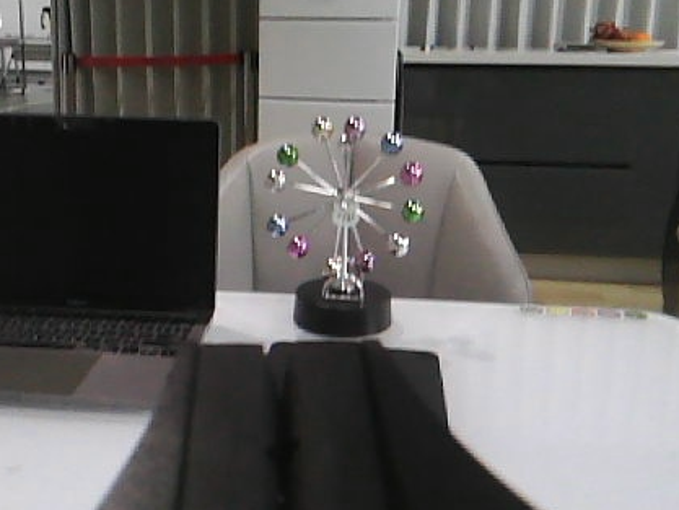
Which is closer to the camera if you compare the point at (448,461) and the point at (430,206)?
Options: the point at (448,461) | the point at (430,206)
the point at (448,461)
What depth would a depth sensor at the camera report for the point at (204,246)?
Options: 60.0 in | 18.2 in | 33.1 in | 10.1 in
33.1 in
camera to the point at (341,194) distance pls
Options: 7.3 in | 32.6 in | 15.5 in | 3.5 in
32.6 in
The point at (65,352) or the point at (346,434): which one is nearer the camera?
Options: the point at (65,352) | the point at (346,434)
the point at (346,434)
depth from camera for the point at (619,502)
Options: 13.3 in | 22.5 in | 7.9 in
22.5 in
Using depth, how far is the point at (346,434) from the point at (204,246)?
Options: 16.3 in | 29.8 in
29.8 in
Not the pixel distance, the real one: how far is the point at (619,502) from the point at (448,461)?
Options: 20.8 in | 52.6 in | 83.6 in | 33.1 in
20.8 in
